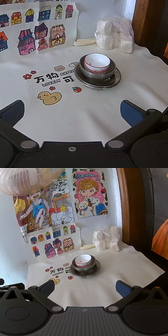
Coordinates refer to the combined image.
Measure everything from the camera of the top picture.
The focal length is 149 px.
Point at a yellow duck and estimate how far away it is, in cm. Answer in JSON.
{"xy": [49, 97], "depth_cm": 45.7}
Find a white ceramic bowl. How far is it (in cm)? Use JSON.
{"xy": [97, 62], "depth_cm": 51.8}
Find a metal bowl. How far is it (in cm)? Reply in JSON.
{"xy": [111, 70], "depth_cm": 49.6}
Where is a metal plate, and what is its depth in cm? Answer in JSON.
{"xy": [116, 80], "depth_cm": 51.1}
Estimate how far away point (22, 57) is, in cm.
62.6
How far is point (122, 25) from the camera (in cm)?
69.0
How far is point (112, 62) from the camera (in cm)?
52.6
